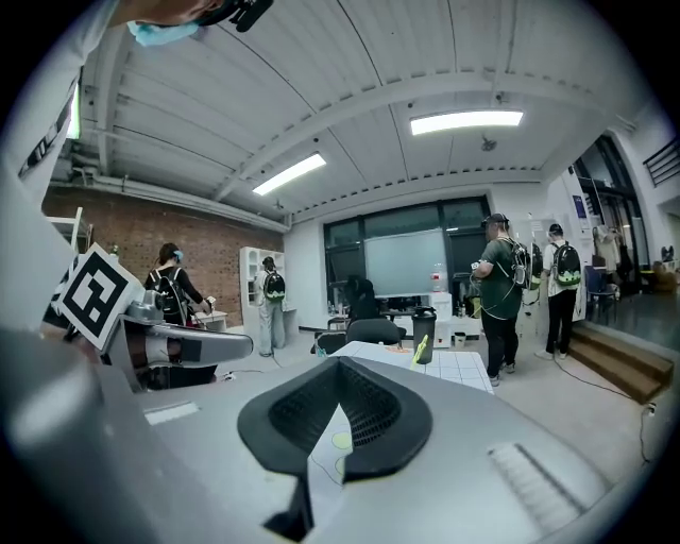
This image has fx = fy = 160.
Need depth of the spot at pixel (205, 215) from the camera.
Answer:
approximately 2.32 m
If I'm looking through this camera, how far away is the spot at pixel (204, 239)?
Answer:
approximately 2.32 m
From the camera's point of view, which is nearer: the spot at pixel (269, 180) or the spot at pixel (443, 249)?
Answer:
the spot at pixel (269, 180)
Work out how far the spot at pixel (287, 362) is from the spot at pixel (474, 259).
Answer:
approximately 3.53 m
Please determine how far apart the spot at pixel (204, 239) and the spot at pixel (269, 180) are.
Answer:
approximately 1.67 m
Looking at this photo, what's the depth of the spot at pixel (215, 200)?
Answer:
approximately 2.28 m
